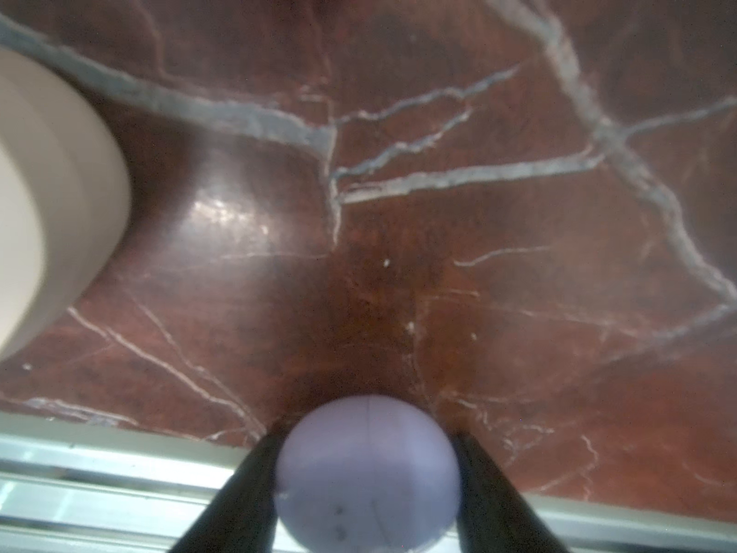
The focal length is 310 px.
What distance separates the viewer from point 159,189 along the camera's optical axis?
0.06 meters

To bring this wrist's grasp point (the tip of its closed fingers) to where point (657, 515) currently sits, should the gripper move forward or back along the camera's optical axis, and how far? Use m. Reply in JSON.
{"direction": "forward", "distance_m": 0.018}

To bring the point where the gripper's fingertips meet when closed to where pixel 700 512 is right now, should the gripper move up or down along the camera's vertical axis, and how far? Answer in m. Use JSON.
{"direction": "down", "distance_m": 0.029}

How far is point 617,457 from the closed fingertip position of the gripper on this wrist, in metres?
0.08

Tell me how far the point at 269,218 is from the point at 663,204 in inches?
3.29

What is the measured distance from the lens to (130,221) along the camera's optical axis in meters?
0.07

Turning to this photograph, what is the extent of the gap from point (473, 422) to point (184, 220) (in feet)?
0.30

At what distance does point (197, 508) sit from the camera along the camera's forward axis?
10.8 cm

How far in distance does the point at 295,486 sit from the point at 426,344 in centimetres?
4.5

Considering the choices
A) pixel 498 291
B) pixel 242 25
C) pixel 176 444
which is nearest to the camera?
pixel 242 25

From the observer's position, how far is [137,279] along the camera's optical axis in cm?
7.2

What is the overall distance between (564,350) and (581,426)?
2.9 centimetres

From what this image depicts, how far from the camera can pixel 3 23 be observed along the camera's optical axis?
52 millimetres

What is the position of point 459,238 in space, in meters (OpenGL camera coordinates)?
(0.020, 0.008, -0.069)

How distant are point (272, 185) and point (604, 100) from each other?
6.5cm

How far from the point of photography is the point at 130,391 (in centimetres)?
8.7

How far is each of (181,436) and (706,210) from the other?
145 millimetres

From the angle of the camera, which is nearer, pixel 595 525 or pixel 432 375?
pixel 432 375

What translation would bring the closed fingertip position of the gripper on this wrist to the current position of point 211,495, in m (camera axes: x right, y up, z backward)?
(-0.053, -0.020, -0.010)

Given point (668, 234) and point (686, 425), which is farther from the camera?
point (686, 425)

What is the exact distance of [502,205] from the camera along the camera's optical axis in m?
0.07

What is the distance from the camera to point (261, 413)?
0.299 ft

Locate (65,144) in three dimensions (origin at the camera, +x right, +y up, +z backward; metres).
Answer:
(-0.047, 0.019, -0.047)

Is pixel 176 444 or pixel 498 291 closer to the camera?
pixel 498 291

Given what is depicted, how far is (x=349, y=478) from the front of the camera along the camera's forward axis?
74mm

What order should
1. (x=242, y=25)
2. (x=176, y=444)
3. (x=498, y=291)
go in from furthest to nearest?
(x=176, y=444) > (x=498, y=291) > (x=242, y=25)

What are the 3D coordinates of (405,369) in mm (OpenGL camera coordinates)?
(10, -23, -85)
